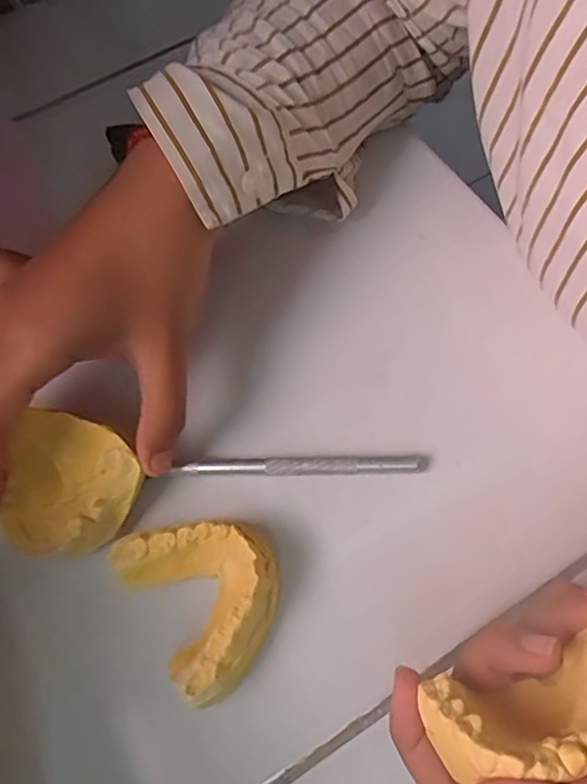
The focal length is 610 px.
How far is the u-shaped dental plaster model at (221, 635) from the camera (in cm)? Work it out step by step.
Opposite edges: (130, 533), (219, 700)
Real size ≈ 7.3 cm
Size in the image = √((219 − 130)² + (700 − 533)²) = 189 px
Distance = focal length × real size ÷ size in the image = 610 × 7.3 ÷ 189 = 23.6 cm
